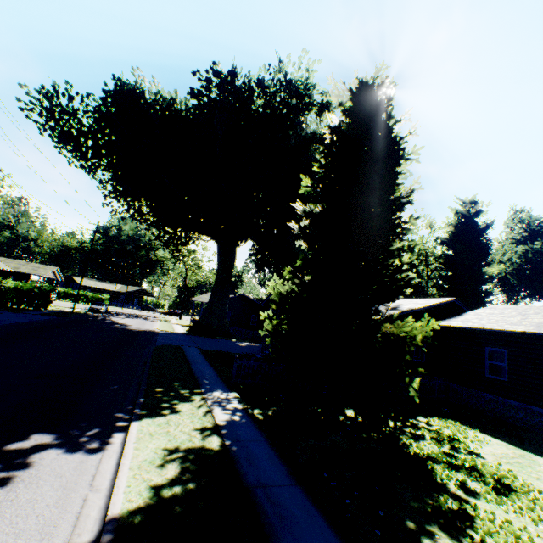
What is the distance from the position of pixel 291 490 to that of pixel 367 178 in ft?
27.4

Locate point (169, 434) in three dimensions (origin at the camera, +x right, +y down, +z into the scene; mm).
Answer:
(-2373, 3790, 6301)

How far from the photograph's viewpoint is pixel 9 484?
4145mm

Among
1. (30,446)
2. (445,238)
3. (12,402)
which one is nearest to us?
(30,446)

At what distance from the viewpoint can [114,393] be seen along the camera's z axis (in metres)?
8.74

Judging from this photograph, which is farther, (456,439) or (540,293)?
(540,293)

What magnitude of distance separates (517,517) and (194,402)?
26.7ft

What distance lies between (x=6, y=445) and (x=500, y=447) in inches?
556

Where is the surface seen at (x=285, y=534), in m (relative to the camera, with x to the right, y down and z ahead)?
(0.20, 3.78, 3.91)

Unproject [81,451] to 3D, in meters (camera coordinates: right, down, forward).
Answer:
(-3.70, 3.50, 5.28)

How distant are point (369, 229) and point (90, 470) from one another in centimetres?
886

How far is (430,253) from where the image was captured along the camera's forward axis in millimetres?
42625

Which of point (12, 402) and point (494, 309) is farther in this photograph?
point (494, 309)

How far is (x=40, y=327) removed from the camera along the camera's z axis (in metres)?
18.9

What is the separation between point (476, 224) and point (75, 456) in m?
46.4

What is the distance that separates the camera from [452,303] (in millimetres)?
20266

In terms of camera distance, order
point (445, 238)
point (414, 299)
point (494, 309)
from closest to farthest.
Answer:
point (494, 309) → point (414, 299) → point (445, 238)

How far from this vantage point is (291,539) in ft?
12.6

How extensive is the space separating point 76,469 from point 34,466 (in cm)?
67

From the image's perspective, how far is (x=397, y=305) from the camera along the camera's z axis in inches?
821

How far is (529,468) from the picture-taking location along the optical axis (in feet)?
26.6

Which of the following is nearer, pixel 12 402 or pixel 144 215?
pixel 12 402

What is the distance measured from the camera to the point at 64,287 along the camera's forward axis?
249 feet
